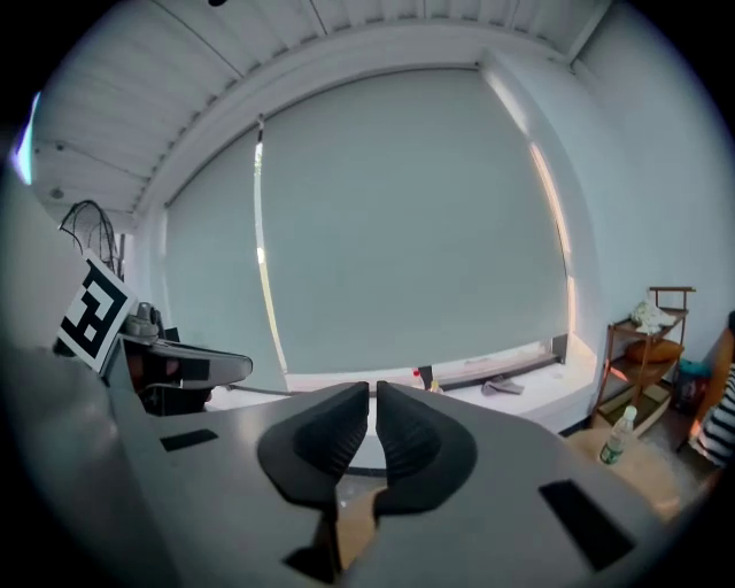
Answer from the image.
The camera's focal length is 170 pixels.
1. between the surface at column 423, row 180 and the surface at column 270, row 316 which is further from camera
the surface at column 270, row 316
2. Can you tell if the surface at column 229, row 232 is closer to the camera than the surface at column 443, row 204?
no
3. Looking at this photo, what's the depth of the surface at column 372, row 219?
0.891m
